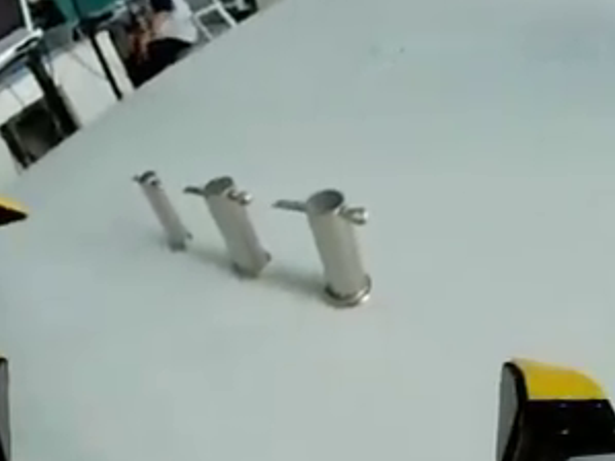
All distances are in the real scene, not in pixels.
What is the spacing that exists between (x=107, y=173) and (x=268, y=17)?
0.616 metres

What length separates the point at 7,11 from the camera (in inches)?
23.52

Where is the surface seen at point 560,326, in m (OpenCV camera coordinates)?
(0.125, 0.050, 0.185)

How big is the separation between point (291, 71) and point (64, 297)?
41.0 centimetres

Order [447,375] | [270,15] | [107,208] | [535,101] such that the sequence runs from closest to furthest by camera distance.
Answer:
[447,375] → [535,101] → [107,208] → [270,15]

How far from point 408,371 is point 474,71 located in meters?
0.340

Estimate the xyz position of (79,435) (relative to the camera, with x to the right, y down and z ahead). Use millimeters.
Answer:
(-119, 119, 199)

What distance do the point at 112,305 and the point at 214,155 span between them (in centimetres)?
19.5

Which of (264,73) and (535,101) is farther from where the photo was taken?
(264,73)

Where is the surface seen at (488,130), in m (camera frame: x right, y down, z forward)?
(0.148, -0.075, 0.325)

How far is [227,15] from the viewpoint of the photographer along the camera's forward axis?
2.444 meters

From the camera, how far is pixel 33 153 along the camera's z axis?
232.3cm

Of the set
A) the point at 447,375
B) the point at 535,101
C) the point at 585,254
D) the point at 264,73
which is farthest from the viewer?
the point at 264,73

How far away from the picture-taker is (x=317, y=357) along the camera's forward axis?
0.705 feet

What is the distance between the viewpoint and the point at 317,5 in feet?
2.853

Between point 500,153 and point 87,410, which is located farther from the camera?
point 500,153

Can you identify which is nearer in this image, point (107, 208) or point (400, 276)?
point (400, 276)

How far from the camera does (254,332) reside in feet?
0.778

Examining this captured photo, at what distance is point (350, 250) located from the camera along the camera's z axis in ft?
0.715

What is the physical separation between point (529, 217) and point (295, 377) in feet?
0.544

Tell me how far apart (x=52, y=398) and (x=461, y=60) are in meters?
0.491

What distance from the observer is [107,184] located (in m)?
0.438

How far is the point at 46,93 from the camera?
82.4 centimetres
